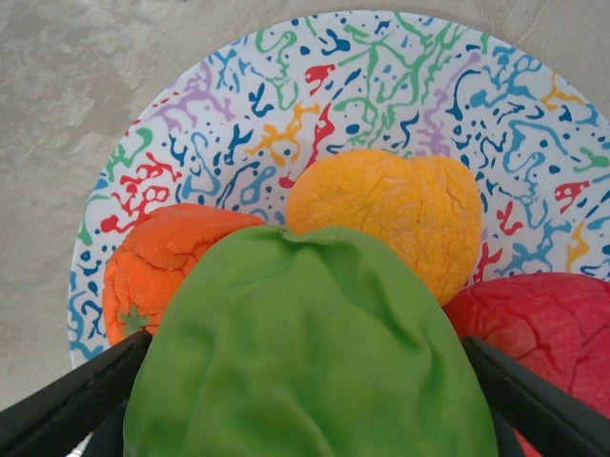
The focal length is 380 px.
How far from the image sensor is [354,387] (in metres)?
0.06

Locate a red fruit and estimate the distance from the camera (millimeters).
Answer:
(543, 319), 111 millimeters

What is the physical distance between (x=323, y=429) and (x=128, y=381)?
45 mm

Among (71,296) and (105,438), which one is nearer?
(105,438)

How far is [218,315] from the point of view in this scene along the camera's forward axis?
0.07m

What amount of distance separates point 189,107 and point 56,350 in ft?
0.42

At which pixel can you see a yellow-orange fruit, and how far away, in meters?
(391,214), 0.104 meters

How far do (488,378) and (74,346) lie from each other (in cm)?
15.9

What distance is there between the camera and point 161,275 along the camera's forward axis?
0.11 meters

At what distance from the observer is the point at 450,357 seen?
0.07 meters

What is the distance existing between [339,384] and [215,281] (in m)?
0.03

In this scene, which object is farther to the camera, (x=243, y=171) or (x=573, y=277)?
(x=243, y=171)

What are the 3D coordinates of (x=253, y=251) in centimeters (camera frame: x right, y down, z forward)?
(-1.0, 0.5, 7.8)

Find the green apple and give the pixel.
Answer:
(315, 295)

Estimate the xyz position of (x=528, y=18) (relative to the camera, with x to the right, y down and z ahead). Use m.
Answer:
(0.105, -0.097, 0.173)

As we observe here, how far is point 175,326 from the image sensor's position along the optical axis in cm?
7.3

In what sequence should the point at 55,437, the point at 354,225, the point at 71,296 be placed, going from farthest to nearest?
the point at 71,296 > the point at 354,225 > the point at 55,437

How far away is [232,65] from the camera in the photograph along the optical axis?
16.6cm

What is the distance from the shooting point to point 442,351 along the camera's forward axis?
71 mm

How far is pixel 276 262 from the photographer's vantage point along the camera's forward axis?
7.6 cm

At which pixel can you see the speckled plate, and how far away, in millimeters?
[381, 86], 167 millimeters
